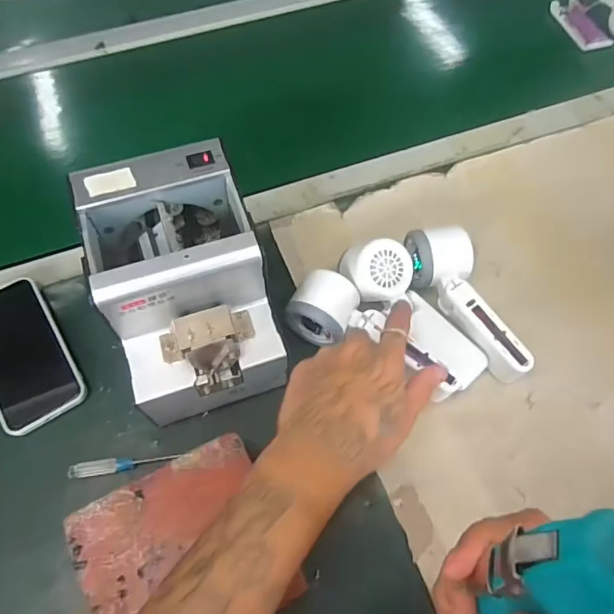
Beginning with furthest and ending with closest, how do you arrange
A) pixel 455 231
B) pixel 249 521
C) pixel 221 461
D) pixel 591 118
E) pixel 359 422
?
pixel 591 118 → pixel 455 231 → pixel 221 461 → pixel 359 422 → pixel 249 521

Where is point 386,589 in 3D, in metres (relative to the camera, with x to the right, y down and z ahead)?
(0.064, 0.227, 0.404)

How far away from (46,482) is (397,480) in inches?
12.09

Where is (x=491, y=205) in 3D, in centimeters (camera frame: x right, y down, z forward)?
(20.5, -11.3, 56.0)

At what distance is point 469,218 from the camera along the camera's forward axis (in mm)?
557

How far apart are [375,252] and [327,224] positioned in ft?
0.365

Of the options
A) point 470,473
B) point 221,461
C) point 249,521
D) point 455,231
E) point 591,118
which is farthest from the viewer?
point 591,118

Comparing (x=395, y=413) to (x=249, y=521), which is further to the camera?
(x=395, y=413)

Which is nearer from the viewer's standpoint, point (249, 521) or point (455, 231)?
point (249, 521)

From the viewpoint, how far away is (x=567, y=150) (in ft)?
1.895

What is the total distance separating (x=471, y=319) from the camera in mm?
460

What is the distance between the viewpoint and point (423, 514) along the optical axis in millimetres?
424

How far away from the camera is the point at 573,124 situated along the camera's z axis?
63.1cm

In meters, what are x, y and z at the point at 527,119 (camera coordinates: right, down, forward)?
(0.277, -0.235, 0.632)

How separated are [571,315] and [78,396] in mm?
477

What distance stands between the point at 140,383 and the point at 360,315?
19.9cm

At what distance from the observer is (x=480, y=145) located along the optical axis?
0.608 metres

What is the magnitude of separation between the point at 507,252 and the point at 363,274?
184mm

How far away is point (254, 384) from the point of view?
446 millimetres

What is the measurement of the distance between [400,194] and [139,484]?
1.303 feet

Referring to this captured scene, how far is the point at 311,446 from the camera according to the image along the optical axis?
12.65 inches

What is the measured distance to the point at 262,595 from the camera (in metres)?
0.285

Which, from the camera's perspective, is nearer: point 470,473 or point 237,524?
point 237,524
